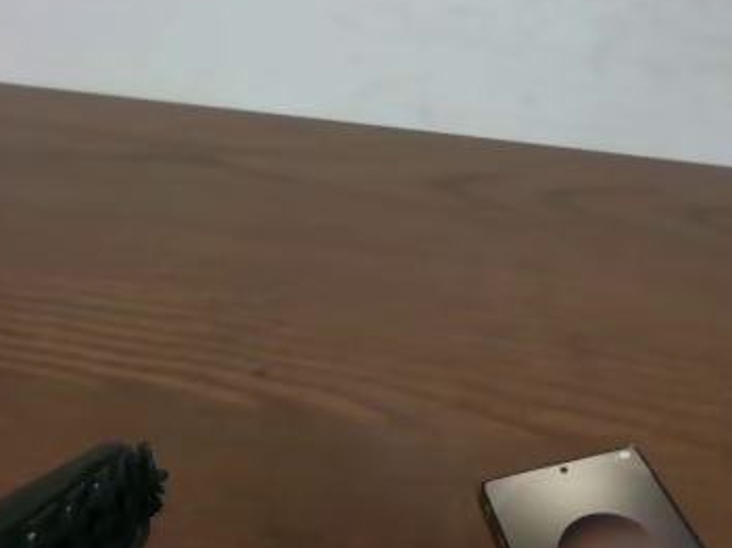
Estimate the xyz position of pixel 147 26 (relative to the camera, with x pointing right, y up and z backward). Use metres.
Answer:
(-0.184, 0.212, -0.595)

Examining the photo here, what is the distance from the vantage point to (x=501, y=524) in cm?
26.5

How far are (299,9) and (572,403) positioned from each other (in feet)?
1.311

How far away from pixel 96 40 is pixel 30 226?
23.6cm

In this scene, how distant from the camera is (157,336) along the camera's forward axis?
367 mm

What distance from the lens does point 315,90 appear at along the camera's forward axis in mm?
601

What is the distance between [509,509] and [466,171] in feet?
1.062

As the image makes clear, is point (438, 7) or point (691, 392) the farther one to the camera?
point (438, 7)

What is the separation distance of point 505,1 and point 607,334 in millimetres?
299

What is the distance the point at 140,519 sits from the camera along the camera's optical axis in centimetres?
10.6

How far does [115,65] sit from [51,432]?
1.333ft

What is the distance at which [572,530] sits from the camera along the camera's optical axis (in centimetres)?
26.1

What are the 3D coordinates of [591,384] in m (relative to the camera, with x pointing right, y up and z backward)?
(0.117, -0.057, -0.341)

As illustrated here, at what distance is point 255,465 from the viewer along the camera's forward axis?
11.81 inches

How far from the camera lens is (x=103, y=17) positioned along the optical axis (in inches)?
23.56

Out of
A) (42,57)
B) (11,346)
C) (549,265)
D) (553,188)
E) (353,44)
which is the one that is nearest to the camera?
(11,346)

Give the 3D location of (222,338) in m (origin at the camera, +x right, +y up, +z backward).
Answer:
(-0.073, -0.033, -0.367)

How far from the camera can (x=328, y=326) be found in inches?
14.83

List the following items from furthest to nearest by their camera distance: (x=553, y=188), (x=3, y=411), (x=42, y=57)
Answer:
(x=42, y=57)
(x=553, y=188)
(x=3, y=411)

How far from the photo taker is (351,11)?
1.825 feet

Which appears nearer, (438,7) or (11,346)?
(11,346)

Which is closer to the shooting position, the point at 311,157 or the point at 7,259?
the point at 7,259

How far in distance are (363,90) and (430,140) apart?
0.240 feet
